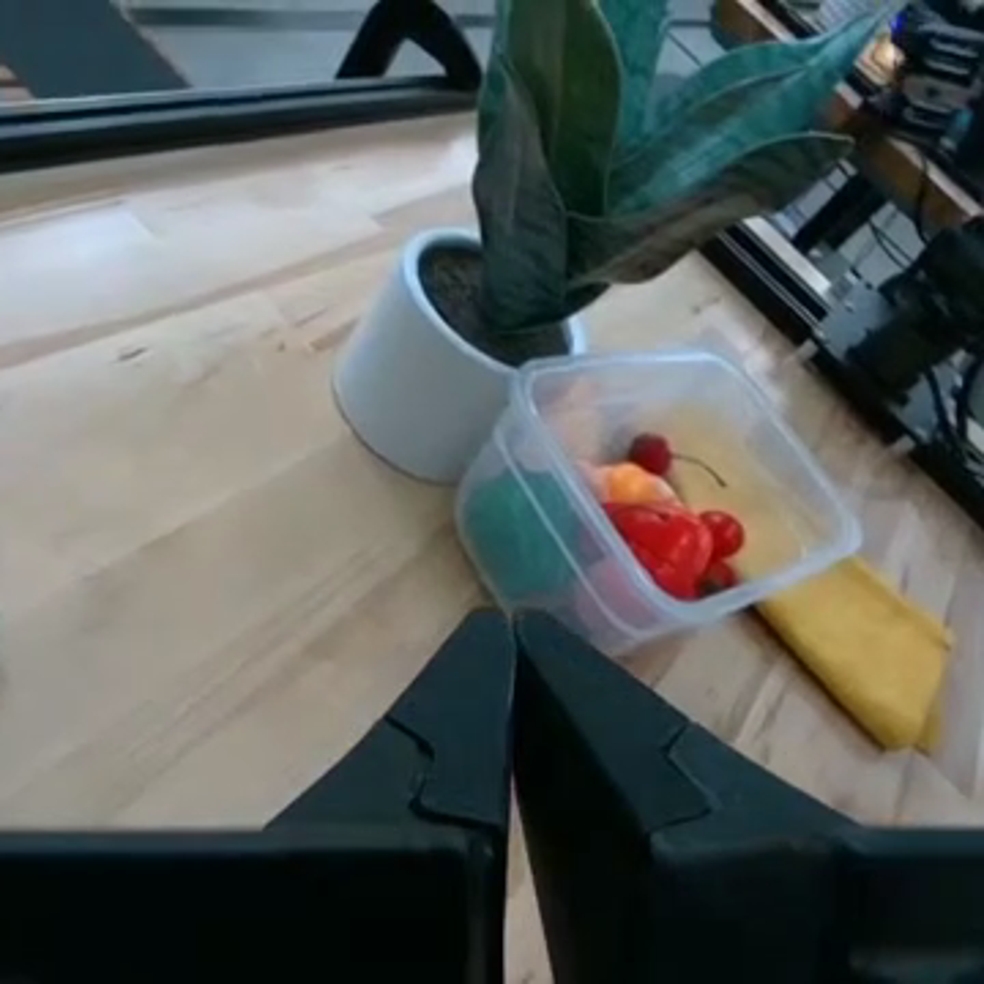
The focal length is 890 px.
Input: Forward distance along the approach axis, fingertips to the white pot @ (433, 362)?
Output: 10.5 in
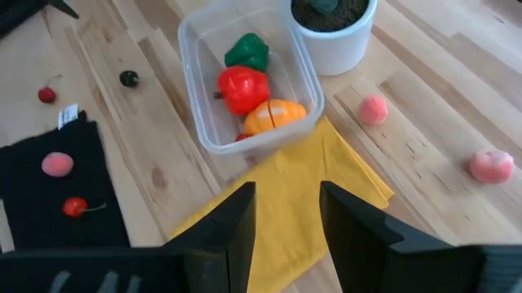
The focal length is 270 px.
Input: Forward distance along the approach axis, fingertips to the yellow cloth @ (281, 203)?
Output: 6.1 in
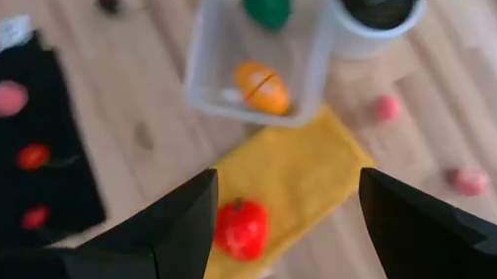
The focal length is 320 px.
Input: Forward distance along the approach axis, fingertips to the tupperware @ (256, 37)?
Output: 11.6 in
